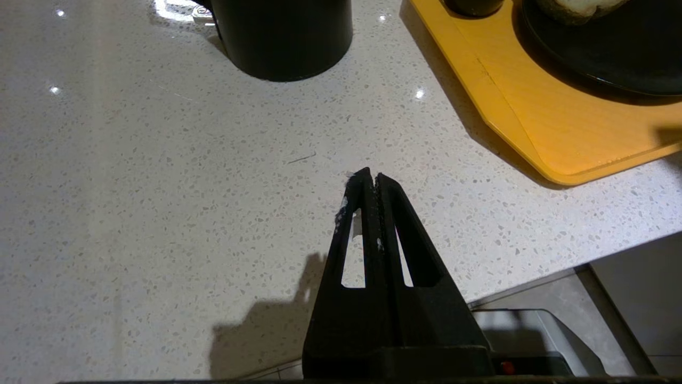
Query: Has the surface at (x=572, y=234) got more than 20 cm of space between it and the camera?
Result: yes
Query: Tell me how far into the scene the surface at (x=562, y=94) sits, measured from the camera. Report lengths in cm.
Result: 32.6
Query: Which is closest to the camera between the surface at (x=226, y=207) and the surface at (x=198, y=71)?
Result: surface at (x=226, y=207)
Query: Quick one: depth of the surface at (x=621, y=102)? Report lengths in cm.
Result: 32.0
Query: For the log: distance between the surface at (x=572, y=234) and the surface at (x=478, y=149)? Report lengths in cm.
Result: 9.9
